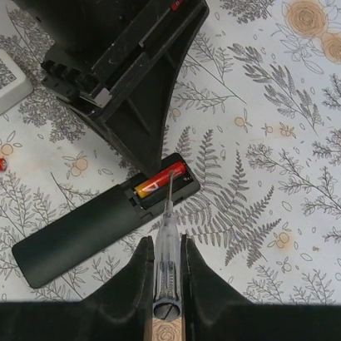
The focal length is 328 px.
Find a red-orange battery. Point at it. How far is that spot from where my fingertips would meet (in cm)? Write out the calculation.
Where the fingertips would meet: pixel (170, 245), depth: about 14.9 cm
Red-orange battery: pixel (161, 179), depth: about 25.7 cm
Ahead = object depth - fingertip depth = 25.7 - 14.9 = 10.8 cm
Right of the fingertips: about -0.8 cm
Down from the fingertips: about -3.8 cm
Total distance = sqrt(ahead^2 + right^2 + down^2) = sqrt(10.8^2 + (-0.8)^2 + (-3.8)^2) = 11.5 cm
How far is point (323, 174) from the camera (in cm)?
28.4
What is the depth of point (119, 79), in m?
0.178
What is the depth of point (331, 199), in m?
0.281
